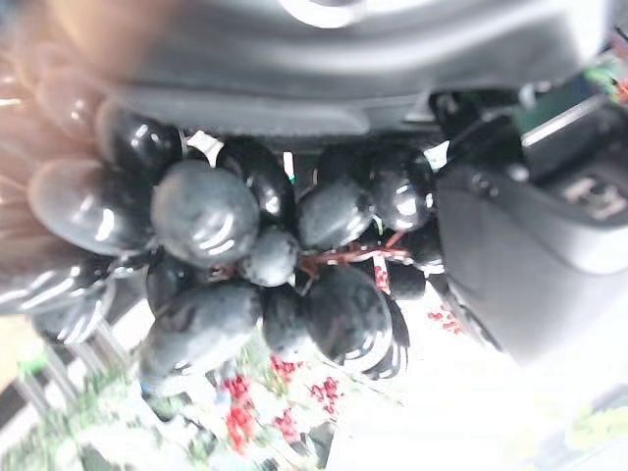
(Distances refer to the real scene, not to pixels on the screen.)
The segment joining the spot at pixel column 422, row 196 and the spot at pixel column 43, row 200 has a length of 8.6 centimeters.
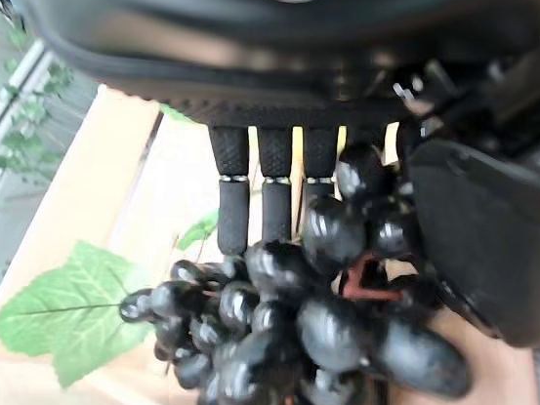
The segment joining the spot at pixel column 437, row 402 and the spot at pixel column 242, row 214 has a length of 10.7 centimeters.
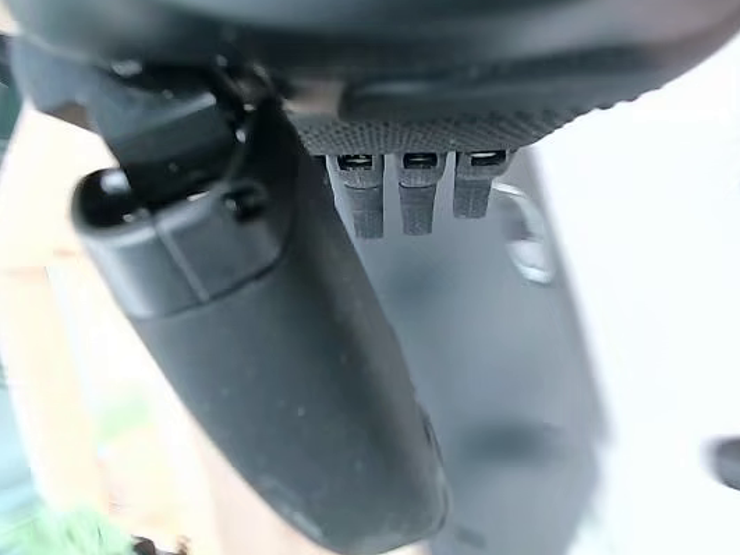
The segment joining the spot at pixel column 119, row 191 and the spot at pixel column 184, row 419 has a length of 20.0 centimeters.
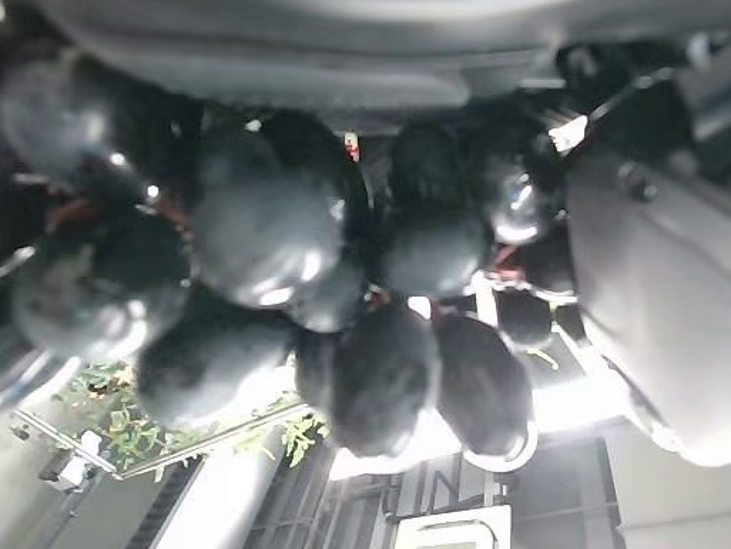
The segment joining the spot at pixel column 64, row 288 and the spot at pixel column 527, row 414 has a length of 8.8 centimeters.
